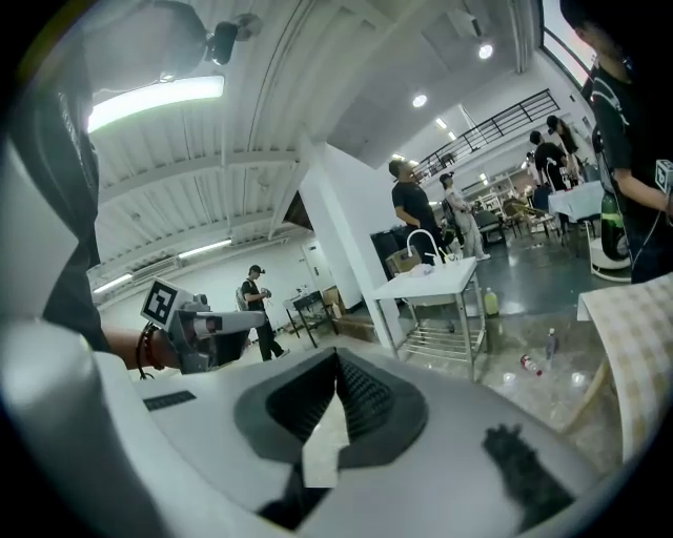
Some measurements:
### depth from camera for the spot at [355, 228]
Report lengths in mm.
Roughly 1485 millimetres from the viewpoint.

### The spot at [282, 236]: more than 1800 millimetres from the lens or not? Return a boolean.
True

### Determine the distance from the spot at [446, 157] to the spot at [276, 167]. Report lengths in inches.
Around 218.6 inches.

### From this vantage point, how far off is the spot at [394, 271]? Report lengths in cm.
174.9 centimetres.

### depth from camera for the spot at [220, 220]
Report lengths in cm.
Approximately 239.5 centimetres.

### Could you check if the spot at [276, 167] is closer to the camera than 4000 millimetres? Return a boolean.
True

